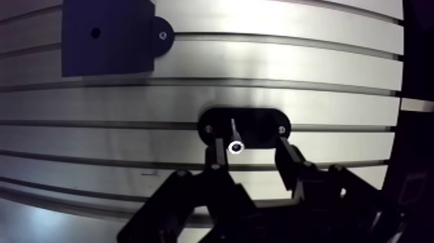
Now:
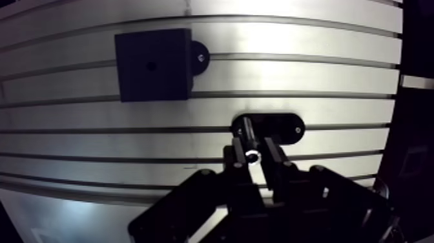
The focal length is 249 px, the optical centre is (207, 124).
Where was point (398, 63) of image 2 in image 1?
[402, 53]
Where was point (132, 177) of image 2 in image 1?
[85, 181]
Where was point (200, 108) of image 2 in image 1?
[161, 99]
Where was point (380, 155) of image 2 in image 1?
[385, 167]
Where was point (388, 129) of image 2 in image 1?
[393, 134]
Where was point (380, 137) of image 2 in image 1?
[384, 144]
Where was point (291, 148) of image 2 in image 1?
hidden
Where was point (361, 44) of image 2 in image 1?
[357, 29]
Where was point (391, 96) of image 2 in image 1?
[395, 93]
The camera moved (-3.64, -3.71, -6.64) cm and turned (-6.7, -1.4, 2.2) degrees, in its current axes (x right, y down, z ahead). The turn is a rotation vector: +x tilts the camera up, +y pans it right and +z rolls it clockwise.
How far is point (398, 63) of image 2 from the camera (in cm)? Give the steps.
In image 1: (402, 53)
Lens distortion: too large to triangulate
Depth ≈ 29.6 cm
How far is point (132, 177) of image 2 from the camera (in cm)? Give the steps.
In image 1: (85, 181)
Lens distortion: too large to triangulate
Depth ≈ 37.9 cm
